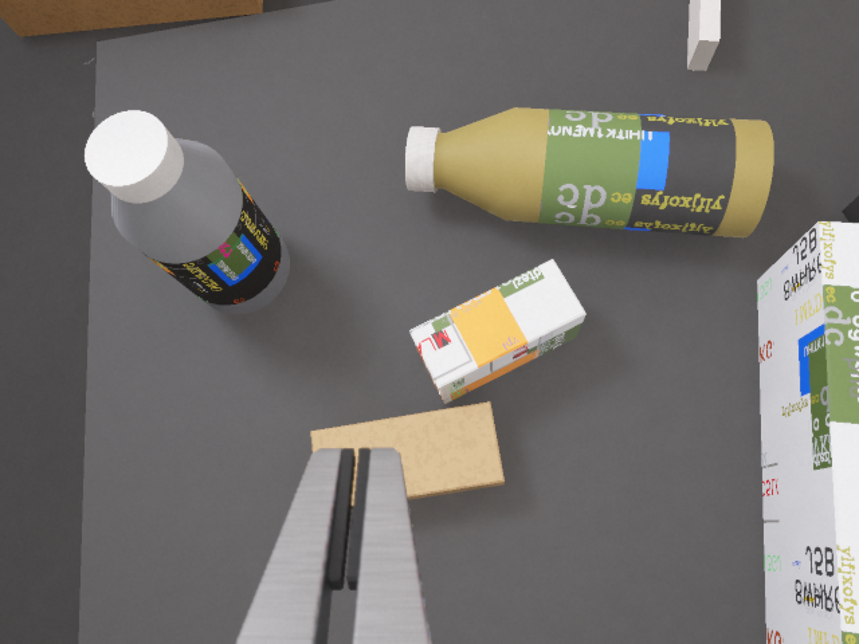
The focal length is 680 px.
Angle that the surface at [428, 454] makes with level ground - 0 deg
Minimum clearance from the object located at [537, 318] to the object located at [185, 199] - 7.7 cm
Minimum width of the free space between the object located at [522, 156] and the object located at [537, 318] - 2.5 cm
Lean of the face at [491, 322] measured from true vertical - 90 deg
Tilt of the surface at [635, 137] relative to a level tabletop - 5 deg
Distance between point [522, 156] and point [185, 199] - 14.0 cm
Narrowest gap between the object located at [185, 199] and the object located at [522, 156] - 6.7 cm
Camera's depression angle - 72 deg
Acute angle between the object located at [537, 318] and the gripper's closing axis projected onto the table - 26 deg
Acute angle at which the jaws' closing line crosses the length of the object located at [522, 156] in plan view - 8 deg
